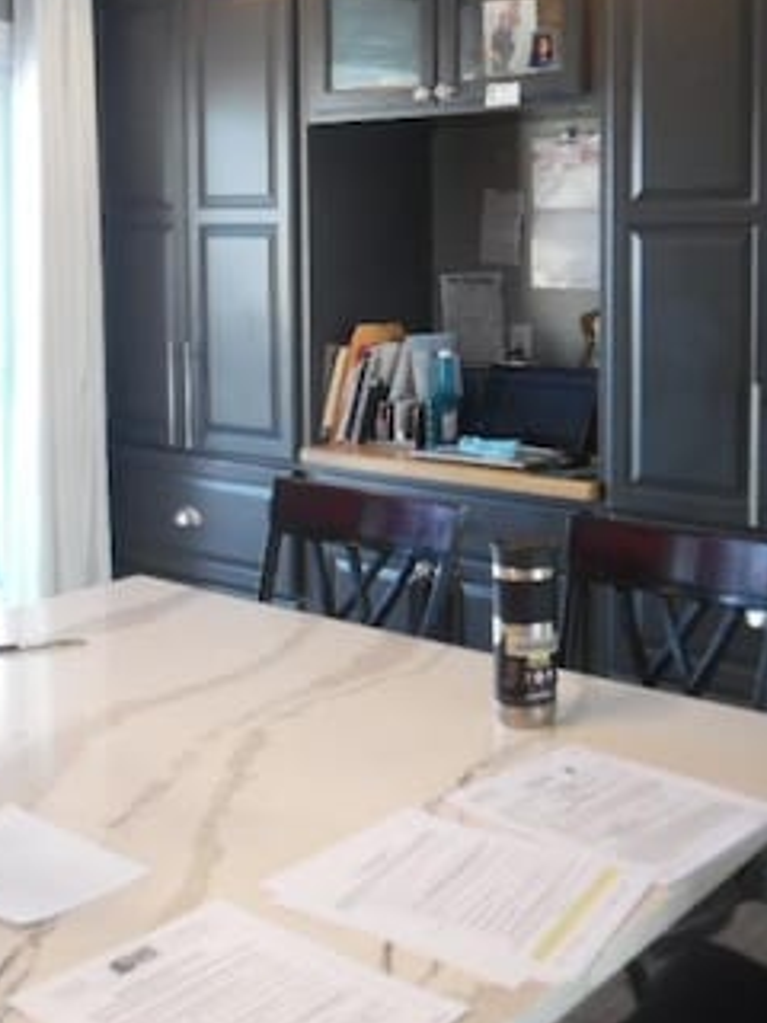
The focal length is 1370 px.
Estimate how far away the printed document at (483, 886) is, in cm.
128.2
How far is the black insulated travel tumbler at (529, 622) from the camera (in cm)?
172.4
